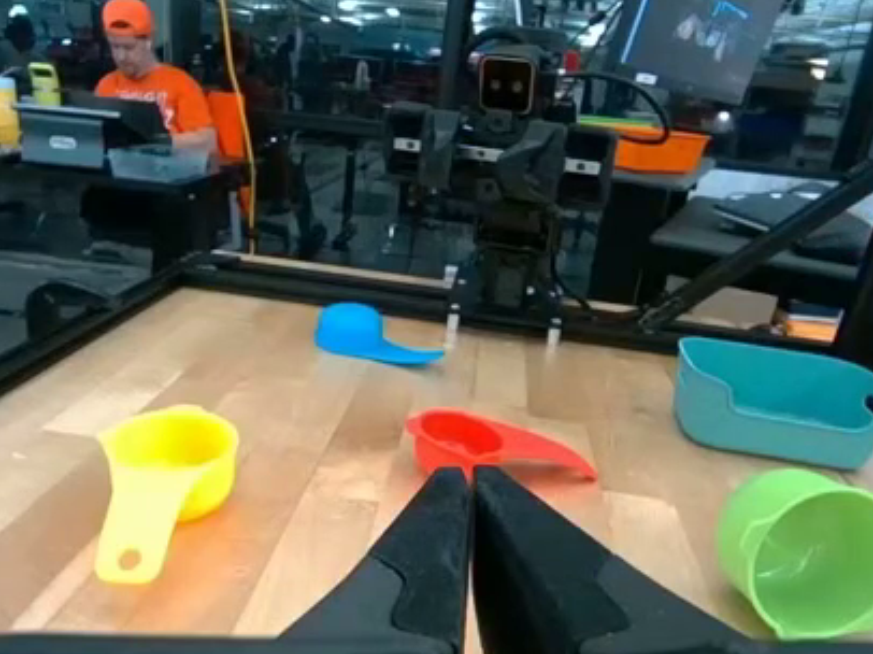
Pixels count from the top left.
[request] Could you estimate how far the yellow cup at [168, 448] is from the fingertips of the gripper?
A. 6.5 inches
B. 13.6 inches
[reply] B.
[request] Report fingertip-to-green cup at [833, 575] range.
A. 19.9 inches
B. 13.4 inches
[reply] B.
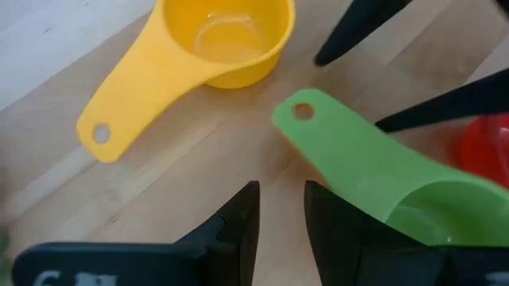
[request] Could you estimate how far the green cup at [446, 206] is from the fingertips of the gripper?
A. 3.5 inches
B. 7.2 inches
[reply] A.
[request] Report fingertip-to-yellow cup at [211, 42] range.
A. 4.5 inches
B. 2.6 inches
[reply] A.
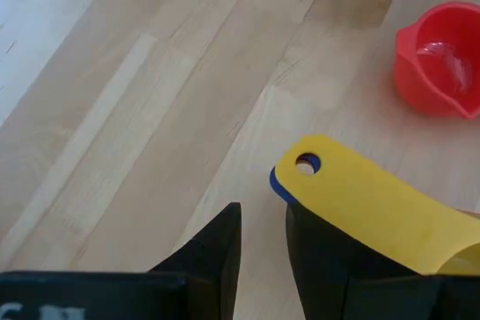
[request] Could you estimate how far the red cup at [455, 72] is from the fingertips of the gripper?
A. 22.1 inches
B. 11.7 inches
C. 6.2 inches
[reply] C.
